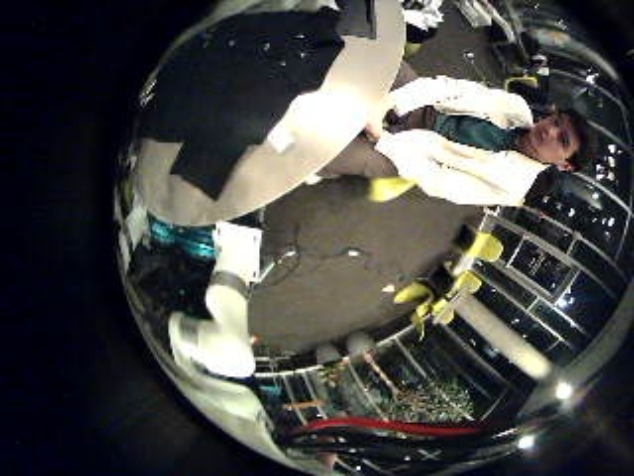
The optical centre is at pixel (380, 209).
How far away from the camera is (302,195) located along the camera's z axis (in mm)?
994

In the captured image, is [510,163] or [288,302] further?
[288,302]

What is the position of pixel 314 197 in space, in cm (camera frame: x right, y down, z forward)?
(-49.2, -9.1, 104.6)

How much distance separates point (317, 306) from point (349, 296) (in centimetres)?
41.1

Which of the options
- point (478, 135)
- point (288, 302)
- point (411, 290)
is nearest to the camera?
point (478, 135)

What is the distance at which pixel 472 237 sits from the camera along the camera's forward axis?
223.2 cm

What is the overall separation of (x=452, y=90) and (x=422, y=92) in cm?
12.6

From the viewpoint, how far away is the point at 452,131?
1.744 ft

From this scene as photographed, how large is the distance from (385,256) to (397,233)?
12.99 inches

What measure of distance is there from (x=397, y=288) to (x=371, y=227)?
136.0 cm

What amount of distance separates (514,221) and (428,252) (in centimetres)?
284.1

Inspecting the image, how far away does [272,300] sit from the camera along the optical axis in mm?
1169

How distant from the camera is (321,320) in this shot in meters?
1.64

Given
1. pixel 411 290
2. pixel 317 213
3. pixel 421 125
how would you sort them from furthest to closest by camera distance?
pixel 411 290, pixel 317 213, pixel 421 125

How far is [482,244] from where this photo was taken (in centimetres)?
228.5

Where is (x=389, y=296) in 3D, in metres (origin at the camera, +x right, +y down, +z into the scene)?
(0.143, 1.386, 2.170)

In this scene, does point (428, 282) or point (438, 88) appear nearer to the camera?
point (438, 88)

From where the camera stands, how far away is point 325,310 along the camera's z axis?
5.234ft

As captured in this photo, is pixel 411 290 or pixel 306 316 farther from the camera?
pixel 411 290

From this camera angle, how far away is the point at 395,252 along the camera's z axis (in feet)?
5.81

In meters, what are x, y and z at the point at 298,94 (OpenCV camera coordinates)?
(-0.155, -0.217, 0.211)

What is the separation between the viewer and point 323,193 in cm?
107.5

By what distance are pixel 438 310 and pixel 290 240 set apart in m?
3.03
